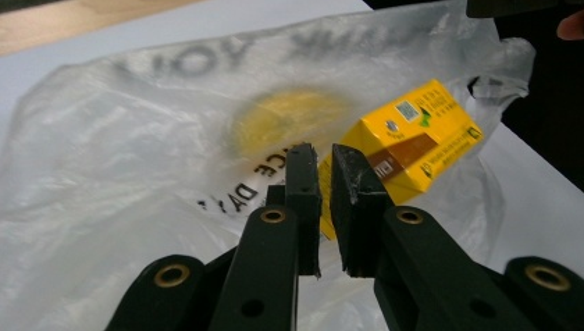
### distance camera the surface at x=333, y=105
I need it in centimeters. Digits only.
26.1

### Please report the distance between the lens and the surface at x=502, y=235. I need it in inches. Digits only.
10.6

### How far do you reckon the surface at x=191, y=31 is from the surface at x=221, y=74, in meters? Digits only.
0.061

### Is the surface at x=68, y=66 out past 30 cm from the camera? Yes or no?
No.

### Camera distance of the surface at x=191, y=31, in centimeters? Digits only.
26.9

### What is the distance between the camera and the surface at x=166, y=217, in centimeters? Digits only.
18.9

